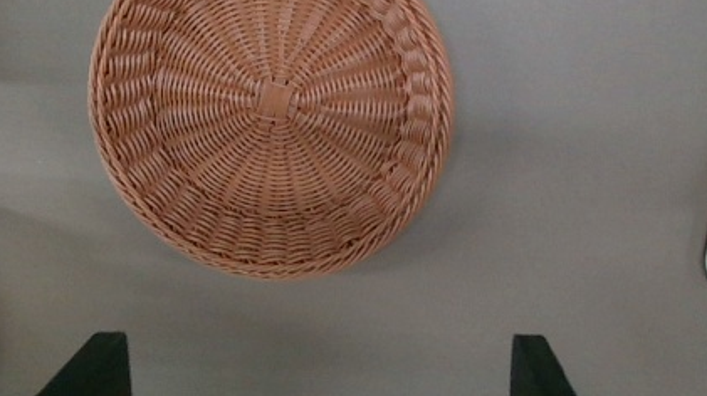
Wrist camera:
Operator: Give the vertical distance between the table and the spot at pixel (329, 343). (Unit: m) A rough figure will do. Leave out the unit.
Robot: 0.00
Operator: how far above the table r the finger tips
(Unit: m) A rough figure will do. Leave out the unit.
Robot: 0.42
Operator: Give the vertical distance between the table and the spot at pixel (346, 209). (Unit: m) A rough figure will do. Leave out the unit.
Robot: 0.02
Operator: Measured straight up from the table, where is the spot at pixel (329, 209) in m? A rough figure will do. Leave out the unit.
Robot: 0.02
